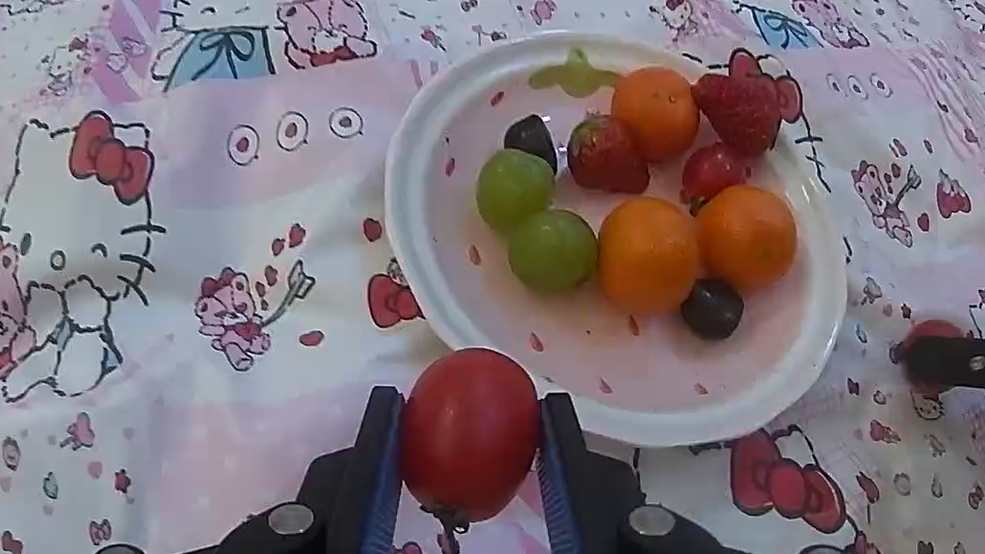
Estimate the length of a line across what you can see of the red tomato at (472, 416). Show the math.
Physical span ≈ 3.4 cm
Endpoints: (447, 510), (491, 350)
Span in pixels = √((491 − 447)² + (510 − 350)²) = 166 px
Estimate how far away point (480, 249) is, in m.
0.23
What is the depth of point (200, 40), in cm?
24.5
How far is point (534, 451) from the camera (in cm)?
11.3
